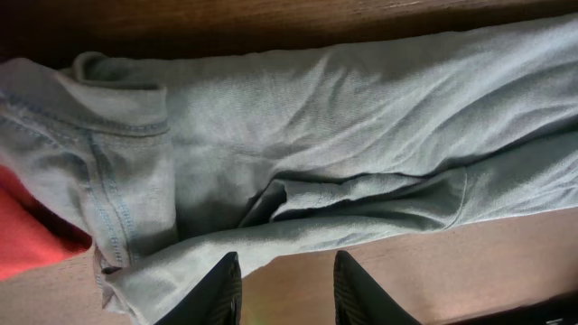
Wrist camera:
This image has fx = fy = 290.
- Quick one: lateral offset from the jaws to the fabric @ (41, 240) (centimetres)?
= 11.3 to the left
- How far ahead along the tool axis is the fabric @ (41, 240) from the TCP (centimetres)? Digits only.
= 3.2
